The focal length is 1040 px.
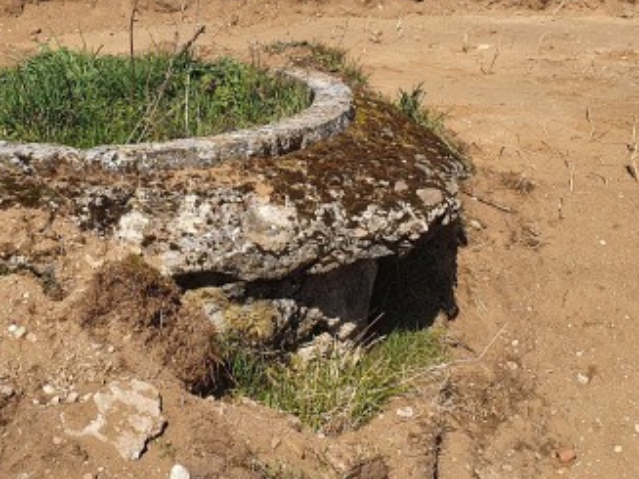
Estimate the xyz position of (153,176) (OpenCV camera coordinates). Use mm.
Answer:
(-752, -284, 4680)

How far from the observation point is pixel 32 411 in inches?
163

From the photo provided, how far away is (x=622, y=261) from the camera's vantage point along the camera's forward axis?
6.30 metres

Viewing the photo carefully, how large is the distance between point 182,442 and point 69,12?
27.6ft

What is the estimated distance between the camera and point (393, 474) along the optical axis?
15.0 feet

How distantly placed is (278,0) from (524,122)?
567cm

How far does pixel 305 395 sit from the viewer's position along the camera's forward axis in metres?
4.80

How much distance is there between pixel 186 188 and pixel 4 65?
2.73m

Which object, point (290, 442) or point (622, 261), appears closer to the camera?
point (290, 442)

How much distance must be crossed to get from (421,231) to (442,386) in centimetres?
81

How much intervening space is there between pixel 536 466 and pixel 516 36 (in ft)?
26.4

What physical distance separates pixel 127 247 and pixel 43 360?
585 mm

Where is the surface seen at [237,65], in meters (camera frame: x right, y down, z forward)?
(-0.51, -1.08, 6.40)

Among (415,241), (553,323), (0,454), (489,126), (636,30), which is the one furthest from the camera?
(636,30)

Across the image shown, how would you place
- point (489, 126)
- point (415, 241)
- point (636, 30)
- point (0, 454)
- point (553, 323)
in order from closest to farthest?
point (0, 454) → point (415, 241) → point (553, 323) → point (489, 126) → point (636, 30)

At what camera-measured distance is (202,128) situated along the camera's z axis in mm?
5370

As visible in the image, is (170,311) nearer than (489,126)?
Yes

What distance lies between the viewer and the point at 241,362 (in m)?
4.64

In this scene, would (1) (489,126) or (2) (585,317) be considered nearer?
(2) (585,317)

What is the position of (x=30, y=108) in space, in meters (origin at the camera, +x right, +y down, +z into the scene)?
(-1.51, -0.68, 5.35)

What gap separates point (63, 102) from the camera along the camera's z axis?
5.38 metres

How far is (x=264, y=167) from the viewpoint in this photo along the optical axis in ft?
15.9

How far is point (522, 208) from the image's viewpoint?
21.7ft
